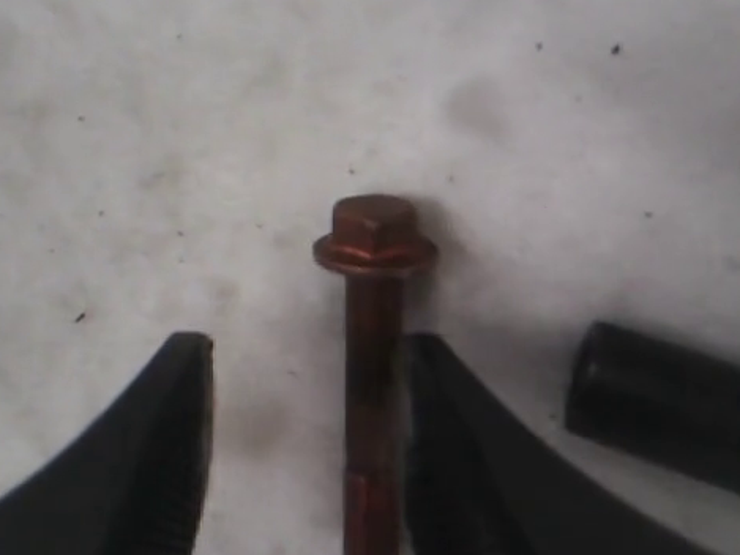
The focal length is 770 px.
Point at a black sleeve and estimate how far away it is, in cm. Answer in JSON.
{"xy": [687, 420], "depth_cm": 11.1}
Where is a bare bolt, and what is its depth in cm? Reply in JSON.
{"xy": [371, 369], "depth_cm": 12.9}
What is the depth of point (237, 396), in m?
0.15
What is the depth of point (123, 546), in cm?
6.6
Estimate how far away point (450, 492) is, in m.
0.09
